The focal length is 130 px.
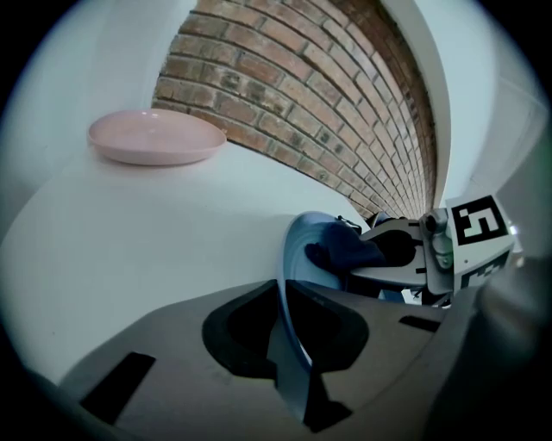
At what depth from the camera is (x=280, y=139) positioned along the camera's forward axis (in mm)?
360

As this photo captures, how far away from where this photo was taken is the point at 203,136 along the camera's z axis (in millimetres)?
241

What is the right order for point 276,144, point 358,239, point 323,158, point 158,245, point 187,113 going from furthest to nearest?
point 323,158
point 276,144
point 187,113
point 358,239
point 158,245

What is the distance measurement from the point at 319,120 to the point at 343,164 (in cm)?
22.1

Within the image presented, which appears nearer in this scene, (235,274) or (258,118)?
(235,274)

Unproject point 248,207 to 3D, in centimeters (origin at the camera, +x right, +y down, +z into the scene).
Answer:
(-4.1, -1.7, 17.6)

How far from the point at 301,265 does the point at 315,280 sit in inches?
0.94

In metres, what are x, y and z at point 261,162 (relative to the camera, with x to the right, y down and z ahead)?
(-0.046, -0.155, 0.332)

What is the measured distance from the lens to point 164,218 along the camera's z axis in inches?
3.87

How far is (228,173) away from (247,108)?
0.224 metres

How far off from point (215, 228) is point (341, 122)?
49.4 cm

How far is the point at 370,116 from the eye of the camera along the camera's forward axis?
1.130 ft

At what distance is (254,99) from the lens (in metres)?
0.262

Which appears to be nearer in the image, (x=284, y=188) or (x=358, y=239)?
(x=358, y=239)

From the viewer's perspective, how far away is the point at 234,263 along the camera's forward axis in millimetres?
112

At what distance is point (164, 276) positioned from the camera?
7.1 cm

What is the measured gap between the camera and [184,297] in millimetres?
73

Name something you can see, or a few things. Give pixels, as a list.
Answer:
- white worktop (154,241)
